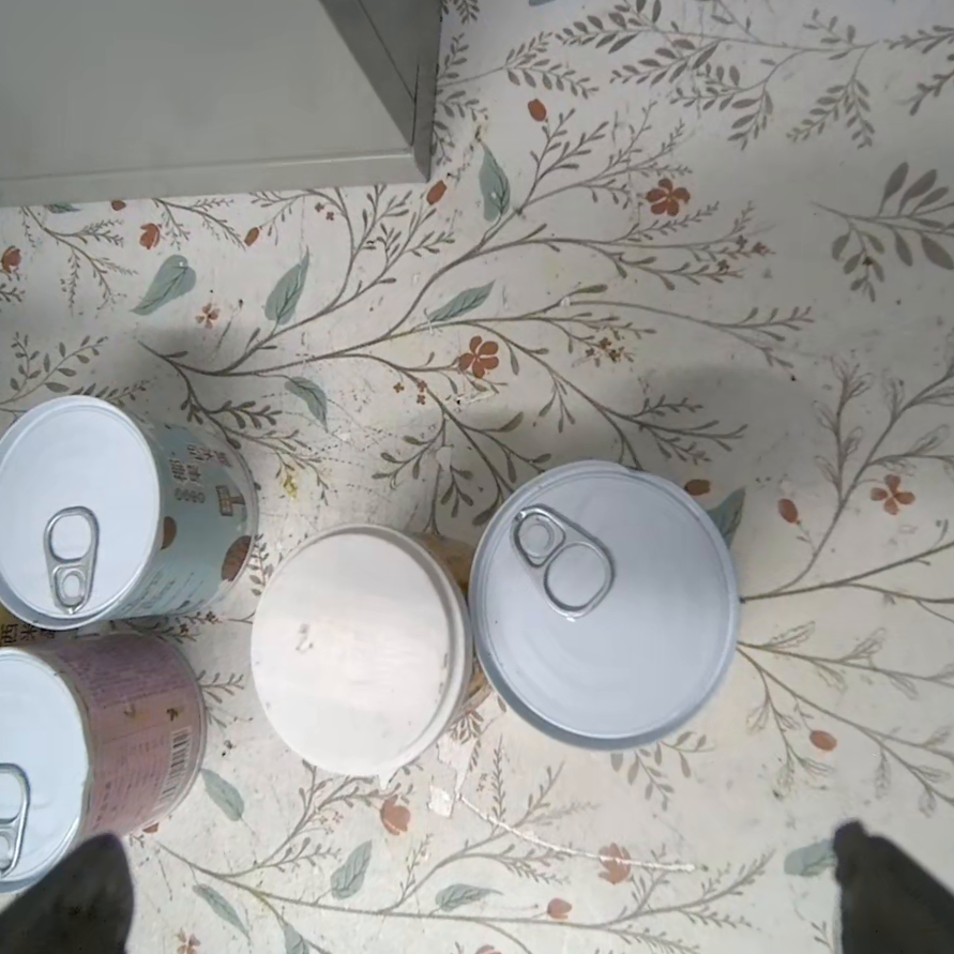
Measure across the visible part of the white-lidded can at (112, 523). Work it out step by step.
Actual size ~ 6.8 cm
Edge pixels: (78, 626), (147, 422)
Apparent size = sqrt((147 - 78)**2 + (626 - 422)**2) = 215 px
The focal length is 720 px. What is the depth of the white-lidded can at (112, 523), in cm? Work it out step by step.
Distance = focal length * actual size / apparent size = 720 * 6.8 / 215 = 22.8 cm
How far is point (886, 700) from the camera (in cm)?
23.4
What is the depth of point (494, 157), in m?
0.291
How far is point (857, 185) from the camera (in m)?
0.256
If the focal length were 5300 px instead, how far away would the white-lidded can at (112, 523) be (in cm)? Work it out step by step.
Distance = focal length * actual size / apparent size = 5300 * 6.8 / 215 = 167.6 cm
